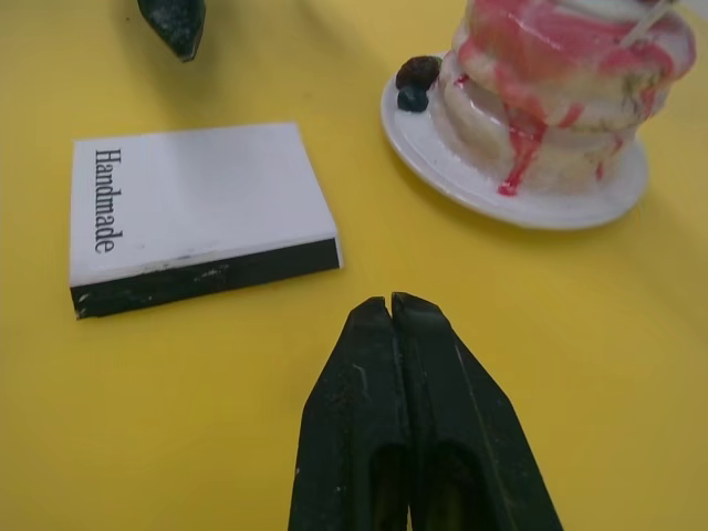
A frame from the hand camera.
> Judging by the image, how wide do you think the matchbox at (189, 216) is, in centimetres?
Approximately 8.0 centimetres.
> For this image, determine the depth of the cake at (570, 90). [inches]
Approximately 5.6 inches.
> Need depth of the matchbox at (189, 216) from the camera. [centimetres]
Approximately 13.8 centimetres.
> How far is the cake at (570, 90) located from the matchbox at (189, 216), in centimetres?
Approximately 13.2 centimetres.
